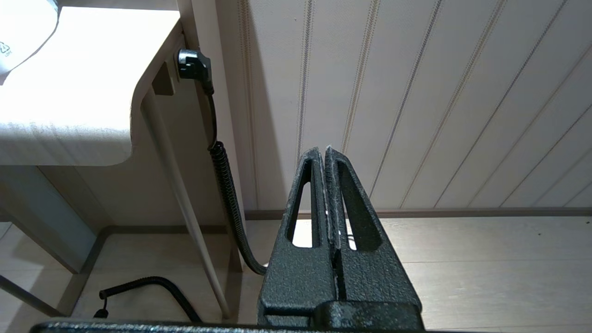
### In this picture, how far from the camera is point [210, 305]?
87.6 centimeters

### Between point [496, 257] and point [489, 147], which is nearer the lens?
Point [489, 147]

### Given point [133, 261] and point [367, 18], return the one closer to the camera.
Point [367, 18]

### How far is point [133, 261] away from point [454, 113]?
105.4 centimeters

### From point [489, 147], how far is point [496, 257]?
41.5 centimeters

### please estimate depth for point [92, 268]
93.7 centimeters

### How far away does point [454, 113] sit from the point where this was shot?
77.1 centimeters

